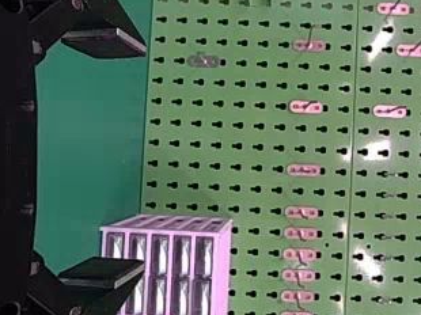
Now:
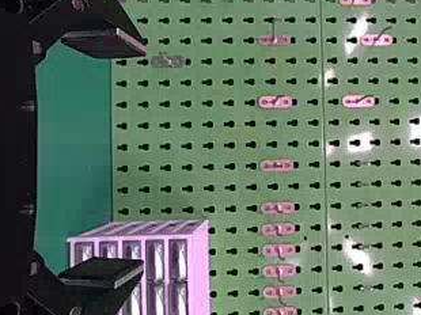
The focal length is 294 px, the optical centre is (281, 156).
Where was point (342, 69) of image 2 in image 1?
[375, 78]
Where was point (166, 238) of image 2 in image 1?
[193, 234]
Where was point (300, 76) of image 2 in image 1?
[333, 83]
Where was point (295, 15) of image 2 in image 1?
[331, 22]
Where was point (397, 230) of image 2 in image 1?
[420, 244]
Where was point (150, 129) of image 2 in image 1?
[181, 126]
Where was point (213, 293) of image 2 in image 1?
[232, 292]
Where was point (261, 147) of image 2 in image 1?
[289, 151]
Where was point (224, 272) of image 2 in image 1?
[244, 272]
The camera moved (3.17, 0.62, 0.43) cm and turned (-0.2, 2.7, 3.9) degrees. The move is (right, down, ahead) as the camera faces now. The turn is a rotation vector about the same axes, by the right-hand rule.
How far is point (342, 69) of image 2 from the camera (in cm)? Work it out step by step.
Match in image 1: (375, 78)
Lens distortion: small
Corrected for the turn = (375, 78) rotated by (0.2, -2.7, -3.9) degrees = (355, 72)
Shift in x = 355 − 342 = 13 px
Pixels from centre = 355 − 281 = 74 px
Depth = (focal length × move right − pixels from centre × move ahead) / shift = (294 × 3.17 − 74 × 0.43) / 13 = (931.98 − 31.82) / 13 = 900.16 / 13 = 69.2 cm
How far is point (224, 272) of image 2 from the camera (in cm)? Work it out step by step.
Match in image 1: (244, 272)
Lens distortion: small
Corrected for the turn = (244, 272) rotated by (0.2, -2.7, -3.9) degrees = (238, 274)
Shift in x = 238 − 224 = 14 px
Pixels from centre = 238 − 281 = -43 px
Depth = (focal length × move right − pixels from centre × move ahead) / shift = (294 × 3.17 − (-43) × 0.43) / 14 = (931.98 − (-18.49)) / 14 = 950.47 / 14 = 67.9 cm
